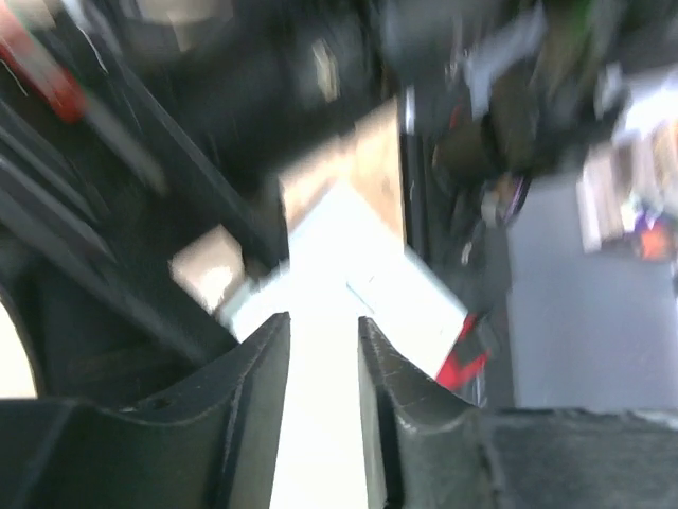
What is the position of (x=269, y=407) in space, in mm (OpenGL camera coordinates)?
(-19, -36, -100)

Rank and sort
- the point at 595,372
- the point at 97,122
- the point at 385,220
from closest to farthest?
the point at 97,122
the point at 385,220
the point at 595,372

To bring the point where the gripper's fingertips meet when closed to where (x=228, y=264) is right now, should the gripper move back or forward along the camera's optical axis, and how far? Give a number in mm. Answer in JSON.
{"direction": "forward", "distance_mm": 109}

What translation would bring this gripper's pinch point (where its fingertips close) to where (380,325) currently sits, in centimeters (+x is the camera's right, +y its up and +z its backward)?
(3.4, -2.6, -16.1)

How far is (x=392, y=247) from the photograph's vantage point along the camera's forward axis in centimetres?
32.8

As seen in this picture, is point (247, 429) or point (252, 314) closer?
point (247, 429)

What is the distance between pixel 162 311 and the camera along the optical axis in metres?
0.099

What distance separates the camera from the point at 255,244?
127mm

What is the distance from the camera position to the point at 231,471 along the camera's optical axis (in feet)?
0.218

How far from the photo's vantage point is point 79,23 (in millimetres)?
87

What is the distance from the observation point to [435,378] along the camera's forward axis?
0.326m

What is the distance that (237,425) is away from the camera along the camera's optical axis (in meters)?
0.071

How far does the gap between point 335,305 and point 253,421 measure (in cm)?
20.8

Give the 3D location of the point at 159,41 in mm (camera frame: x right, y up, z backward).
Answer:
(-48, 55, -105)

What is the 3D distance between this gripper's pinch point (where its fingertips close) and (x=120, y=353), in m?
0.065

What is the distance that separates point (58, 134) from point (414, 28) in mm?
90

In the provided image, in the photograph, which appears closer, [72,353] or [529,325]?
[72,353]

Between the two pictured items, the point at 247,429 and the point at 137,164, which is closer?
the point at 247,429

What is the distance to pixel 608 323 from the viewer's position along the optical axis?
0.454 m

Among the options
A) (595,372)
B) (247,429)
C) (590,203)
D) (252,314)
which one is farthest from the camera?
(590,203)

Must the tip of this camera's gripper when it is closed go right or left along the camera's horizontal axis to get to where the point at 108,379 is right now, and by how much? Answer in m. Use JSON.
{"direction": "left", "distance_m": 0.065}

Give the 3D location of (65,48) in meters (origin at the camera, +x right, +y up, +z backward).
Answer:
(-0.060, 0.045, -0.088)

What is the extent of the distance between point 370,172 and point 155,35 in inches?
9.33

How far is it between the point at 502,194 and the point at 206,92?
0.327 metres

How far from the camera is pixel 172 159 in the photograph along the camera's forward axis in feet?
0.347

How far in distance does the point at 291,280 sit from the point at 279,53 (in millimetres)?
184

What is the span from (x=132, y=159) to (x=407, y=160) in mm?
272
